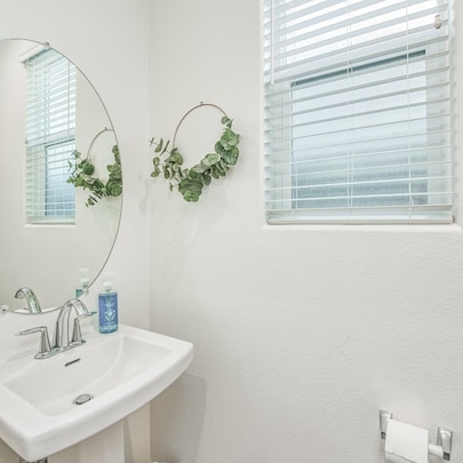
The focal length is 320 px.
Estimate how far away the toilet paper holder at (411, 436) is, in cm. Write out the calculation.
Endpoints: (380, 436), (453, 436)
True size ≈ 18.9 cm
Size in the image = 453 - 380 = 73 px
Depth = focal length · true size / size in the image = 320 · 18.9 / 73 = 82.8 cm
